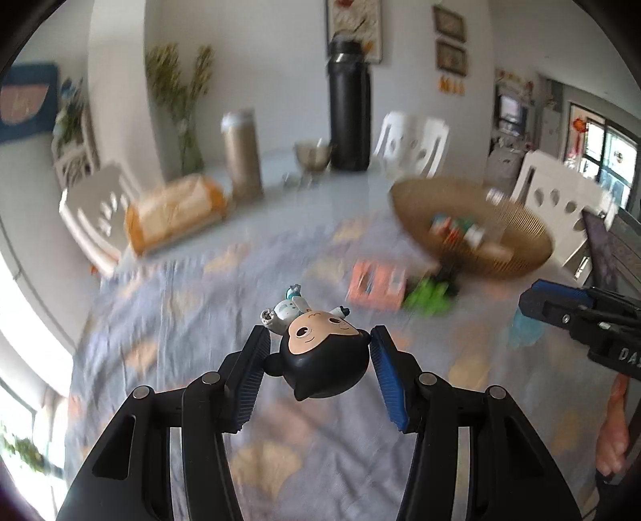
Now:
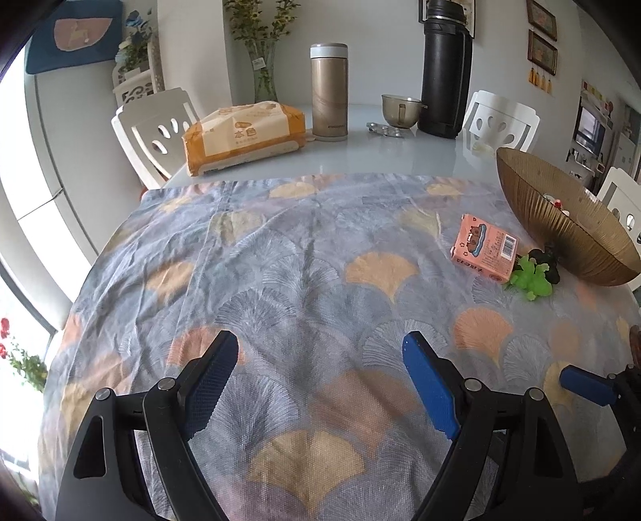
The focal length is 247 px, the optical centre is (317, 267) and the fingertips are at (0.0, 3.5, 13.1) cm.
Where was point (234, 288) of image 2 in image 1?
[190, 356]
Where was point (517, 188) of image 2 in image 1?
[409, 222]
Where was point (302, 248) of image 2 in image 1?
[233, 315]
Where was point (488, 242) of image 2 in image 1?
[378, 281]
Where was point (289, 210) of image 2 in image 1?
[220, 283]
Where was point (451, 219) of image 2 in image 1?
[352, 263]
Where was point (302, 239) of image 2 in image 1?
[232, 307]
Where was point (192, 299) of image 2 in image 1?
[163, 369]
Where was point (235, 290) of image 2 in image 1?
[192, 357]
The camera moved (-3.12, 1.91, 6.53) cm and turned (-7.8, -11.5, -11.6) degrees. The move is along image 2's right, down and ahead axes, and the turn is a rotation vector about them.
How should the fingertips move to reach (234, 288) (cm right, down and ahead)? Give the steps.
Match in image 1: (190, 356)
Lens distortion: too large to triangulate
Depth by eye ≈ 17.4 cm
Right of the camera ≈ -6.2 cm
Down from the camera ≈ 1.5 cm
Offset = (right, down, depth) − fingertips = (-6.2, 1.5, 17.4) − (0.0, 3.5, 13.1) = (-6.2, -2.0, 4.3) cm
Between the fingers? no
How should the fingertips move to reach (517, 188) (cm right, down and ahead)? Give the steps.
Match in image 1: (409, 222)
Lens distortion: too large to triangulate
Depth by eye ≈ 18.0 cm
Right of the camera ≈ 20.3 cm
Down from the camera ≈ -8.0 cm
Offset = (right, down, depth) − fingertips = (20.3, -8.0, 18.0) − (0.0, 3.5, 13.1) = (20.3, -11.5, 4.9) cm
Between the fingers? no
